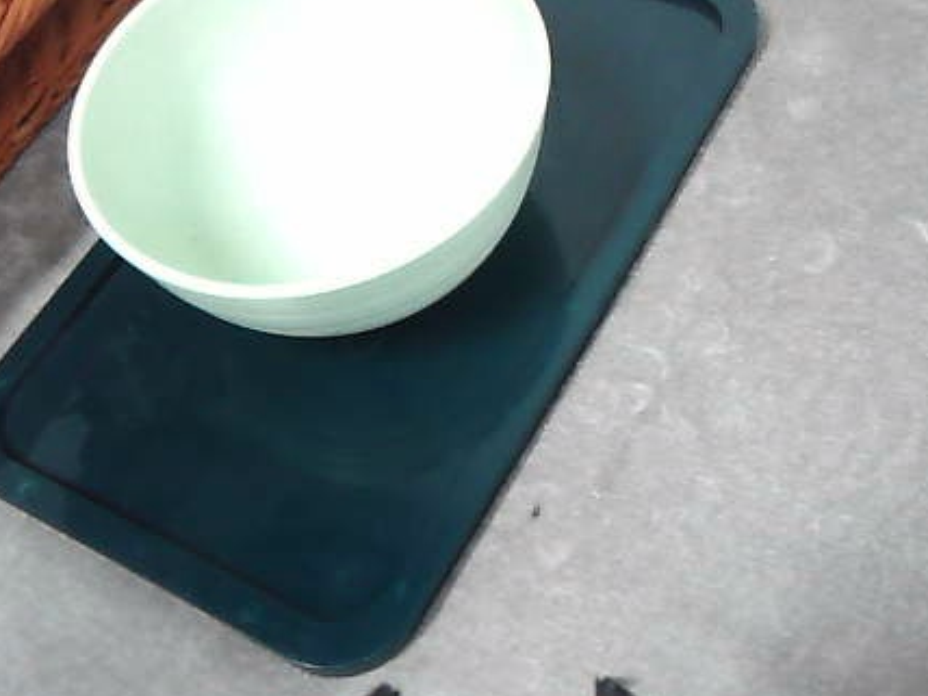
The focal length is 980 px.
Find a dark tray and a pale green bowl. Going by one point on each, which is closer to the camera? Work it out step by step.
Dark tray: at (298, 484), depth ≈ 28.6 cm
Pale green bowl: at (304, 137), depth ≈ 31.8 cm
Compare the depths: 28.6 < 31.8
Answer: dark tray
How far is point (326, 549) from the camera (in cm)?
27.6
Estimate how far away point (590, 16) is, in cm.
34.5
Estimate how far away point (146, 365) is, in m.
0.311
